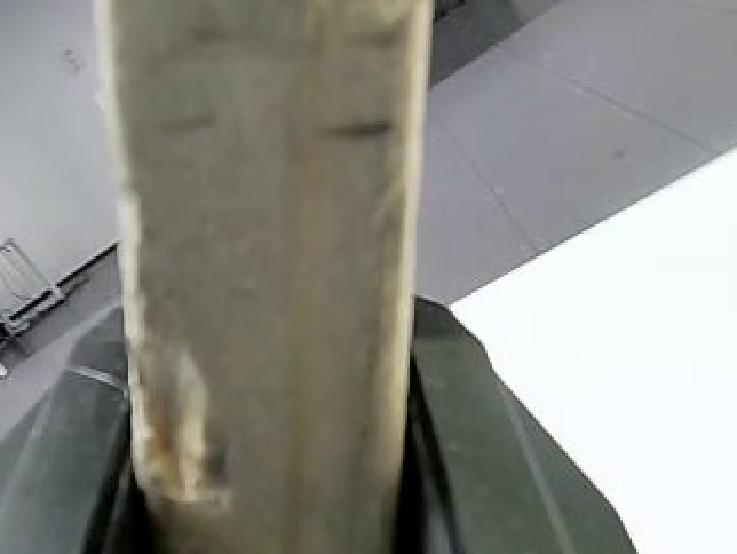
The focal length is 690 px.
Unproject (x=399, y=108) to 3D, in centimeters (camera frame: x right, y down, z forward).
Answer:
(0.2, -1.3, 5.4)

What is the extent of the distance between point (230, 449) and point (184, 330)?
10 mm

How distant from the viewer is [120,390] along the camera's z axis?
5.9cm

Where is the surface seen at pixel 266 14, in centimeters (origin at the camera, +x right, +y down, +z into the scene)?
(-0.8, -1.9, 5.0)

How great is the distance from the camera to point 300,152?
0.052m

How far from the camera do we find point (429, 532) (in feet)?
0.178

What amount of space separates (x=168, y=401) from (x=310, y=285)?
1.5cm

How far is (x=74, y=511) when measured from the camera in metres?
0.049

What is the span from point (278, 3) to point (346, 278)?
0.021 m

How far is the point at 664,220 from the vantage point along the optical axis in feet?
1.419

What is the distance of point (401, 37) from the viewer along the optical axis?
0.173 ft

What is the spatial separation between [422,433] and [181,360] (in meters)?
0.021

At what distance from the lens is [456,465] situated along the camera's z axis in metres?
0.055

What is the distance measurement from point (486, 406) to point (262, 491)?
2.0 cm

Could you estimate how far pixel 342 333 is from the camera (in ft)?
0.179

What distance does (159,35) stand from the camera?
49 mm

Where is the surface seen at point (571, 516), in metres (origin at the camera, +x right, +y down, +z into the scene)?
(0.015, 0.018, 0.054)

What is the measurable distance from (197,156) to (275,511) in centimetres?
2.9
